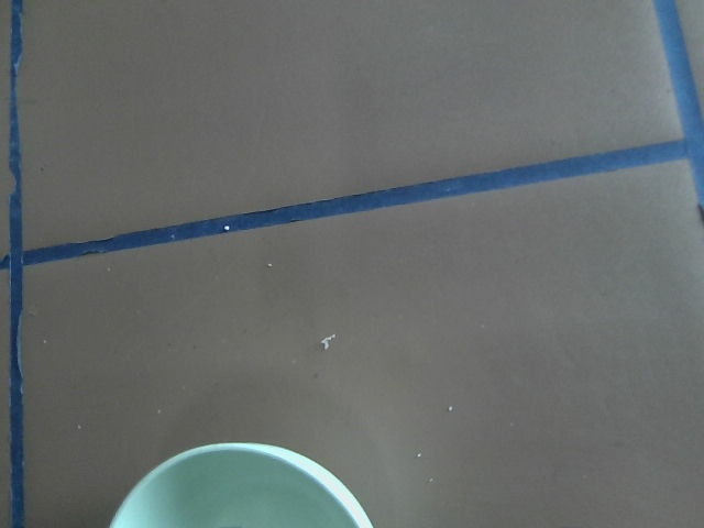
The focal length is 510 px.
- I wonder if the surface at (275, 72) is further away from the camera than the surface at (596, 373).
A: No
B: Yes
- B
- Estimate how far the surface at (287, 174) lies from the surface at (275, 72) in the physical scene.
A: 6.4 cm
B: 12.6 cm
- A
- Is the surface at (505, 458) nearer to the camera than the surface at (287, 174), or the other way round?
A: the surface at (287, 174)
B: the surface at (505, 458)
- B
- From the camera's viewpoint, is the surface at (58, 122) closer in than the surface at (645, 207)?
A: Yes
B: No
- B
